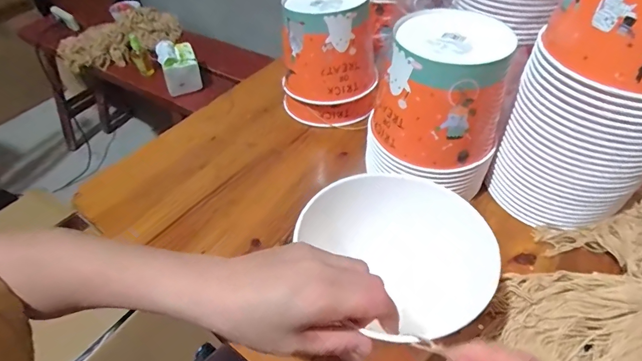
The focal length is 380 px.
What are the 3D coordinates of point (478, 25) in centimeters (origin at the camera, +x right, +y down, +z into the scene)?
(17.9, -17.6, 43.3)

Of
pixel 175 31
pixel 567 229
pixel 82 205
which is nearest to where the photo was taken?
pixel 567 229

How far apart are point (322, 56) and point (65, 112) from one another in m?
1.627

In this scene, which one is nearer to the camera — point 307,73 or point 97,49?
point 307,73

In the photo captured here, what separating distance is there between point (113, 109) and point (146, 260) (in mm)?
1767

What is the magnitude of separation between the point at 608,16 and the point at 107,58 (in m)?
1.306

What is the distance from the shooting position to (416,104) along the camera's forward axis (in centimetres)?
42.2

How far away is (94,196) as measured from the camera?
562 mm

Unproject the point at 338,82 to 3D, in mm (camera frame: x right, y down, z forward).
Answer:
(26, -150, 580)

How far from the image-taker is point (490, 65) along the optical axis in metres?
0.385

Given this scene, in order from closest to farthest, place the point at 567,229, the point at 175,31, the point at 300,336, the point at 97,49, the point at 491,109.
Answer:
the point at 300,336 < the point at 491,109 < the point at 567,229 < the point at 97,49 < the point at 175,31

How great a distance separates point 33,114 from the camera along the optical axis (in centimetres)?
192.3

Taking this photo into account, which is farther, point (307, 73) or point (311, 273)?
point (307, 73)

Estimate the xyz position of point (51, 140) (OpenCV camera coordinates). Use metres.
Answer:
(-1.308, -0.192, 1.853)

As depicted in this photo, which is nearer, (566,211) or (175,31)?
(566,211)

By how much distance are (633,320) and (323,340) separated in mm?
304

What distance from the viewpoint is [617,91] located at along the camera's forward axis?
0.348 m

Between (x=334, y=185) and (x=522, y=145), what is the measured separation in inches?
10.34

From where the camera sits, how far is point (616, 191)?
0.433 meters

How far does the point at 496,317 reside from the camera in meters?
0.409

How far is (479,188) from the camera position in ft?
1.759

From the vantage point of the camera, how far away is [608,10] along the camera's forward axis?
32.8 centimetres

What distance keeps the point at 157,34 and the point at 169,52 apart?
0.284m
